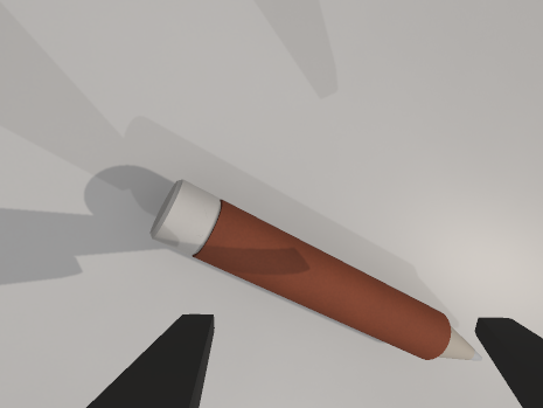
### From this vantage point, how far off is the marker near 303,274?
0.109 m

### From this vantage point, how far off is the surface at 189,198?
0.100 m

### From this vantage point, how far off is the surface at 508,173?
0.153 m

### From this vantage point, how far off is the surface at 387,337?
0.124 m

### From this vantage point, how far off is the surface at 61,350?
0.108 m

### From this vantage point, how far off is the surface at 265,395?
0.129 m

